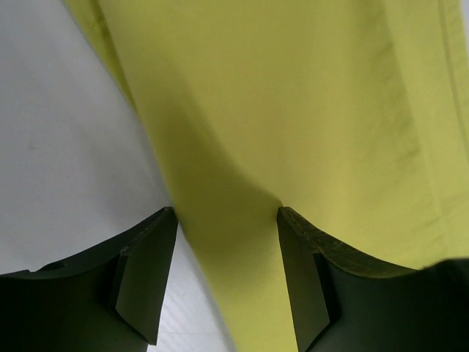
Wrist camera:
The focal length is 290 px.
The yellow fabric near [321, 108]: still ahead of the fingertips after they advance 3 inches in the direction they face?
=> Nope.
how far sideways is the yellow fabric near [321, 108] from the tool tip
=> 2.0 inches right.
